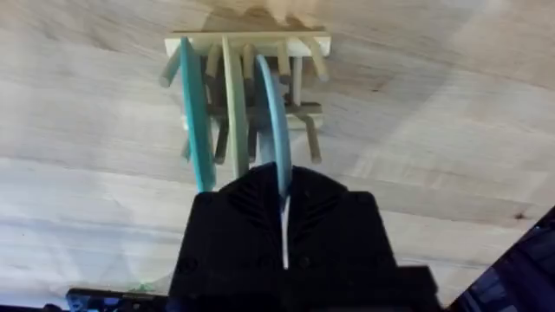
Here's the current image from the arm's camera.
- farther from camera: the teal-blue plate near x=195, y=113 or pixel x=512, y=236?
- Pixel x=512, y=236 is further.
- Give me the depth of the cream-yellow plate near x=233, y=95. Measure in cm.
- About 18.8 centimeters.
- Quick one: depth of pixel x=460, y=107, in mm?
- Approximately 297 millimeters.
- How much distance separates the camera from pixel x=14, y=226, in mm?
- About 380 millimeters from the camera.
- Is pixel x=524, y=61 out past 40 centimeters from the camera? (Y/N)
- N
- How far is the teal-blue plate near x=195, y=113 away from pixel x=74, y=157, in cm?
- 21.4 centimeters or so.
